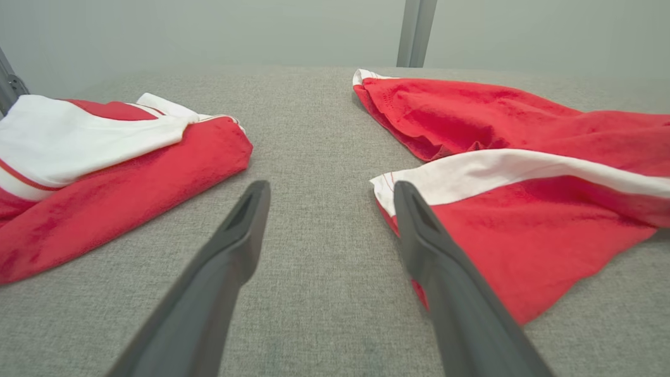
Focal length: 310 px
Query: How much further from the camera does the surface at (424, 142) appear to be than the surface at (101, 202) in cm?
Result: 5.9
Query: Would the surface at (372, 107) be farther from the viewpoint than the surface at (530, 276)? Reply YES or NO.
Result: YES
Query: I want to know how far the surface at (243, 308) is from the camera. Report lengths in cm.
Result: 16.8
